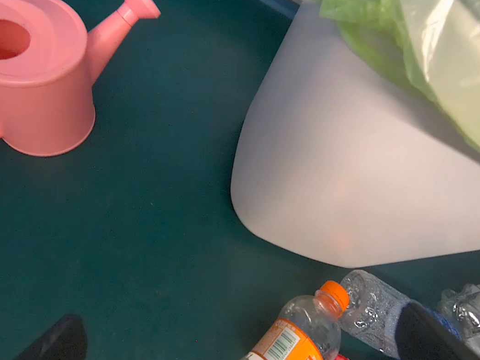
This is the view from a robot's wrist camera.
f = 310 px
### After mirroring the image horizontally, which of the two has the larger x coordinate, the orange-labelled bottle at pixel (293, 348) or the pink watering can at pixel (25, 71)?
the pink watering can

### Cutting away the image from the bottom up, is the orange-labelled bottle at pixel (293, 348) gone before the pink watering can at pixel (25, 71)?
yes

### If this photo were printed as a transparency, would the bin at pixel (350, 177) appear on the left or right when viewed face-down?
left

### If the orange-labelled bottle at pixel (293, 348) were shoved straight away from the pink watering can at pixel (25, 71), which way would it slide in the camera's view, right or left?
right

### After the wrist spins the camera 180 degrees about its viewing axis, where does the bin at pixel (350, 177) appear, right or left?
left

